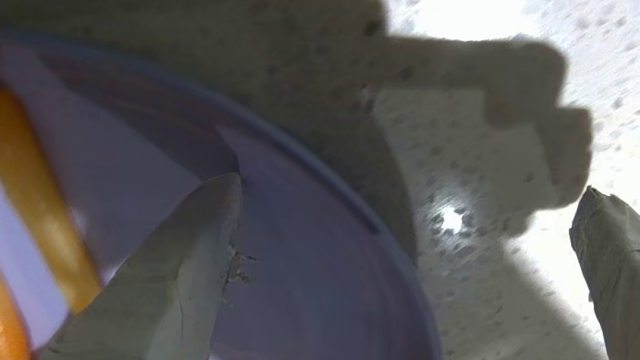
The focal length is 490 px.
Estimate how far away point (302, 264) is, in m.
0.14
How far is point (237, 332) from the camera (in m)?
0.16
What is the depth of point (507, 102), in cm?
12.3
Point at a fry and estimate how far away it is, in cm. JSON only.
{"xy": [5, 132], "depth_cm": 11.9}
